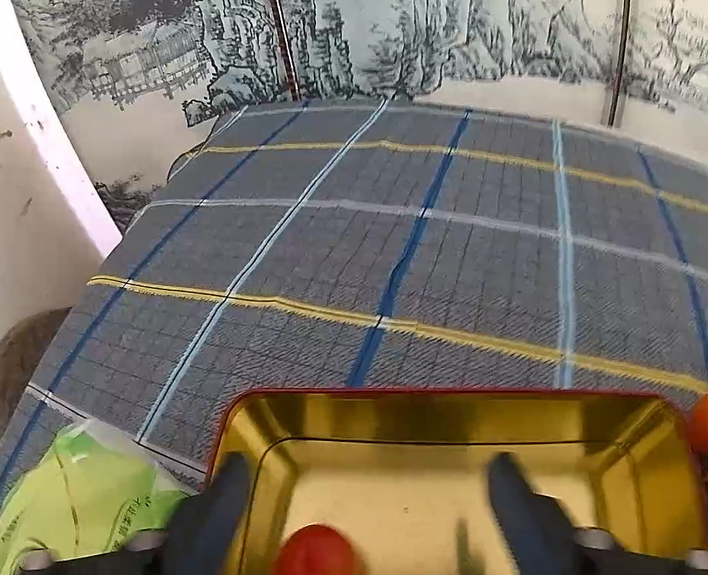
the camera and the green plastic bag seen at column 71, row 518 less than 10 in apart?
Yes.
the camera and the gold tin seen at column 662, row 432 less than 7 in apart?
Yes.
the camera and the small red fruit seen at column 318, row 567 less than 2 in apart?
No.
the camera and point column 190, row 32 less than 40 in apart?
Yes.
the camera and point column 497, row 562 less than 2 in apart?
No.
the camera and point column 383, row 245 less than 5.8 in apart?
No.
